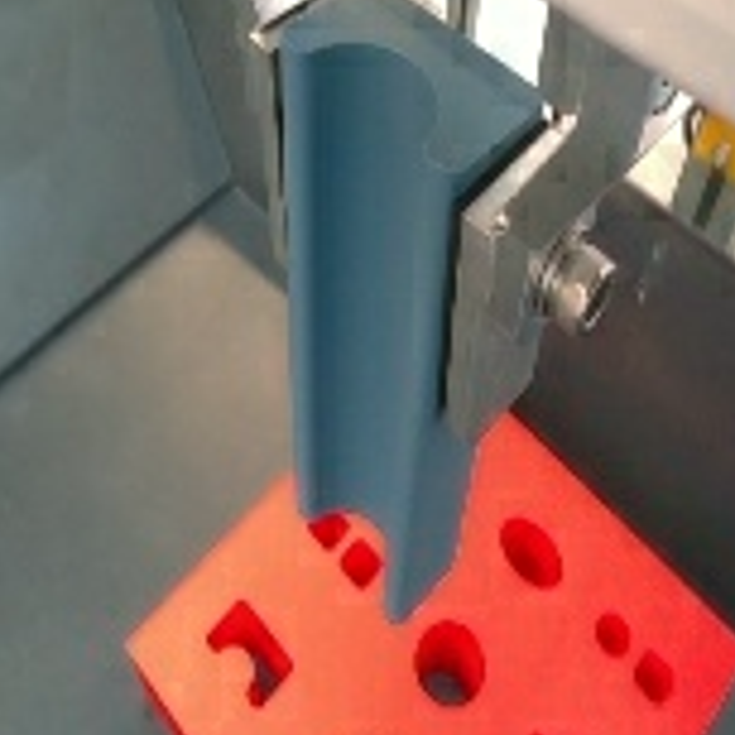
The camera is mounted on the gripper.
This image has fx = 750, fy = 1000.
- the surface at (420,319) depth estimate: 125 millimeters
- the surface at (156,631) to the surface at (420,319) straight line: 298 millimeters
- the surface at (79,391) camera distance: 510 millimeters
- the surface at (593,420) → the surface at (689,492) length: 64 millimeters
